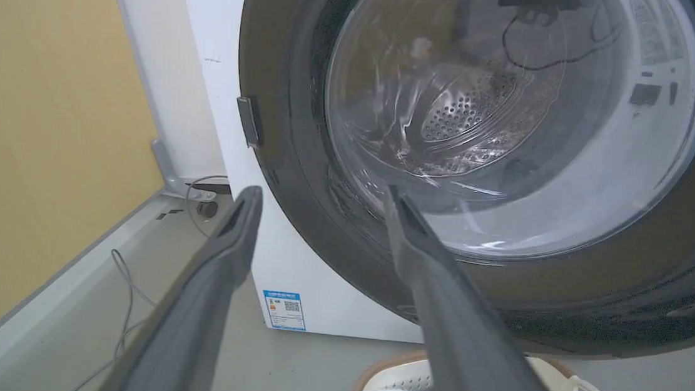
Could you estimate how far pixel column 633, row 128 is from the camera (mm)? Approximately 343 mm.
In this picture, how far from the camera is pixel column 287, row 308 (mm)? About 562 mm.
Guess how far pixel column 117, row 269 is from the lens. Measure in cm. About 80.1 cm from the camera.
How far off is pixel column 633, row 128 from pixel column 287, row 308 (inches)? Close to 22.0 in.
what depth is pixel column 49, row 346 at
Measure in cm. Estimated at 60.9 cm.
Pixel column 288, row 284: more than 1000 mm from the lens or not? no
